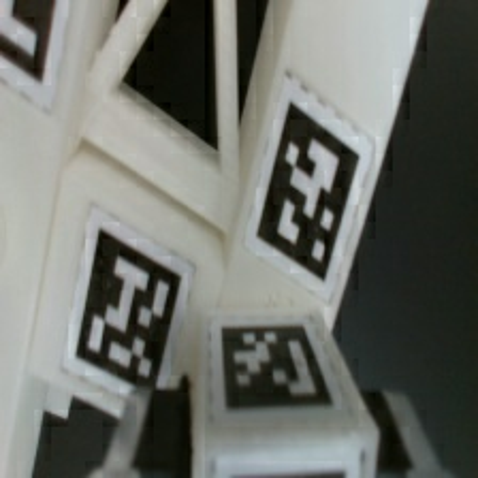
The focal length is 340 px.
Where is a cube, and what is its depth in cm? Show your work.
Pixel: (278, 397)
Edges: (197, 393), (357, 393)
Apparent size = 357 − 197 = 160 px
Real size ≈ 2.8 cm
Distance = focal length × real size ÷ apparent size = 340 × 2.8 ÷ 160 = 5.9 cm
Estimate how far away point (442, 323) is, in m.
0.150
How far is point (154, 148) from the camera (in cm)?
8.0
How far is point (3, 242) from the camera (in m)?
0.071
